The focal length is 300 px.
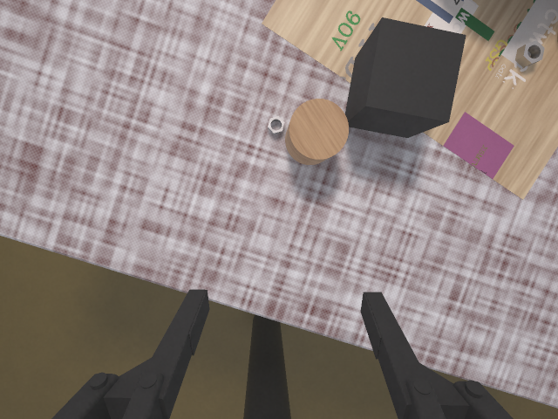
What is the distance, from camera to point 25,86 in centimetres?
18.3

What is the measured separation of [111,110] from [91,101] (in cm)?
1.3

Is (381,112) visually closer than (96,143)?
Yes

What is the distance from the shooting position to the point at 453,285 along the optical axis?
0.203 metres

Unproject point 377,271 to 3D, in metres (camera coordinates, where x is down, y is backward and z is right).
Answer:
(0.042, -0.200, 0.067)

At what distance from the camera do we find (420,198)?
7.83 inches

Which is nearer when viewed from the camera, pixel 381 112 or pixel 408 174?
pixel 381 112

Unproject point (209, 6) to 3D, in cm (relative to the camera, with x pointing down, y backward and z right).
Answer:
(-12.8, -18.6, -4.4)

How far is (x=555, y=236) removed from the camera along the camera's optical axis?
20.5cm

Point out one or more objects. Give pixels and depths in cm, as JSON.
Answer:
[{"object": "nut", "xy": [275, 120], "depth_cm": 18.9}, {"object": "cylinder", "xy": [316, 132], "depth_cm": 16.1}, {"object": "block", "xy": [404, 78], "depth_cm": 15.0}]

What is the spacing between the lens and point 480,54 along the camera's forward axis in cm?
19.5

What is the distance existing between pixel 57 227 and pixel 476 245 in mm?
278

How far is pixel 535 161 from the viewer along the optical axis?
20.1cm

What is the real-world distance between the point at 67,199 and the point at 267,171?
128mm

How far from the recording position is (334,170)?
19.5 cm

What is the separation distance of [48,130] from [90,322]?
986 millimetres

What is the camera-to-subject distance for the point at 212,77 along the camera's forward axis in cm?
18.8
